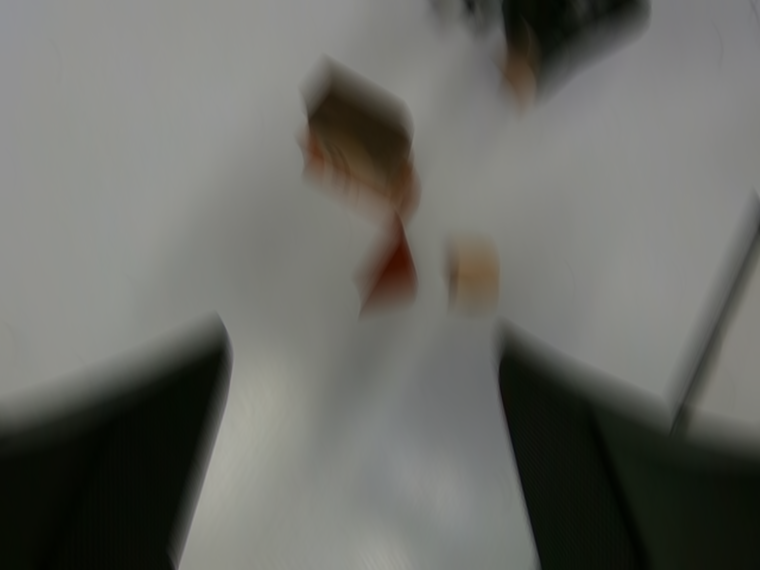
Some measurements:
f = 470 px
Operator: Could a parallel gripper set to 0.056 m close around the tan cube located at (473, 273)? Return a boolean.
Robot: True
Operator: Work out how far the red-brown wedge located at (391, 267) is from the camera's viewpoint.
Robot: Approximately 0.323 m.
